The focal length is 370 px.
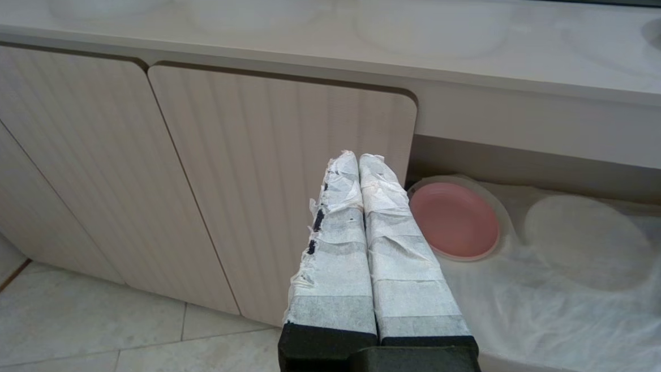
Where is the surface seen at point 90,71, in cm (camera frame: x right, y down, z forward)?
(-37.5, -17.8, 57.0)

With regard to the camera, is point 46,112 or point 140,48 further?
point 46,112

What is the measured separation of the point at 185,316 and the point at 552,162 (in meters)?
1.163

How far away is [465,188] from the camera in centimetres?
86.4

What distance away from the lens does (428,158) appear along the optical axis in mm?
1002

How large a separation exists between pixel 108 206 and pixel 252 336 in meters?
0.577

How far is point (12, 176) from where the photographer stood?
886 millimetres

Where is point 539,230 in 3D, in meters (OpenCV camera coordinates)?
(0.456, 0.098, 0.805)

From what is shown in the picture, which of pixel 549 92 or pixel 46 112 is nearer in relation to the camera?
pixel 549 92

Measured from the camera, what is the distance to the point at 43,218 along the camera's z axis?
1013mm

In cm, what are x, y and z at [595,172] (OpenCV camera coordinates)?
(64.2, -3.3, 89.4)

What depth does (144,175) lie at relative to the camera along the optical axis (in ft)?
2.394

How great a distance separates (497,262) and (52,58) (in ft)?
2.879

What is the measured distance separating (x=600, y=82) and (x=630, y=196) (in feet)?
2.228

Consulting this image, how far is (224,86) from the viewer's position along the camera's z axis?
523 mm

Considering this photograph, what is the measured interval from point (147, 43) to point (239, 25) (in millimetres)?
130

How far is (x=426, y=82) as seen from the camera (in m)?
0.455

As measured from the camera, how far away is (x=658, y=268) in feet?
2.398

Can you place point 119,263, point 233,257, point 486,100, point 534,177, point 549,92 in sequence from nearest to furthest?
point 549,92 < point 486,100 < point 233,257 < point 534,177 < point 119,263

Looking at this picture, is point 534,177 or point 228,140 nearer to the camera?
point 228,140

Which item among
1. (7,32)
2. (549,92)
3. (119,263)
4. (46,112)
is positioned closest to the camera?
(549,92)

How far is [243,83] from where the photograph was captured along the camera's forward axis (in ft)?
1.681

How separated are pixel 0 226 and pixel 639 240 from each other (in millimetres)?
1750
